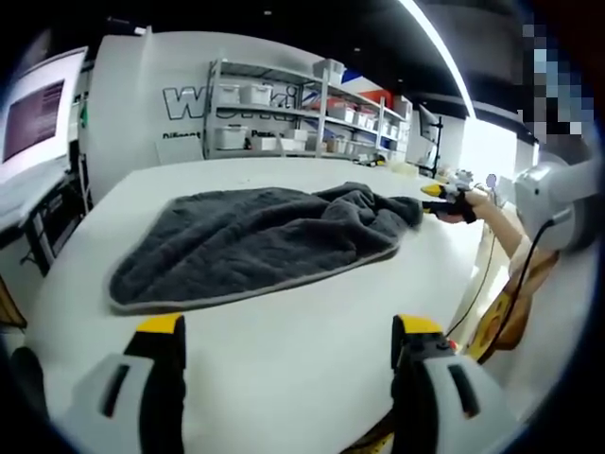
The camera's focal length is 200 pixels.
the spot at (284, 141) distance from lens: 2616 mm
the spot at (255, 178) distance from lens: 641 mm
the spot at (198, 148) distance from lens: 1504 mm
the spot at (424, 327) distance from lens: 79 mm
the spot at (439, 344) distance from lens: 61 mm
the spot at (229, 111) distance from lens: 2473 mm
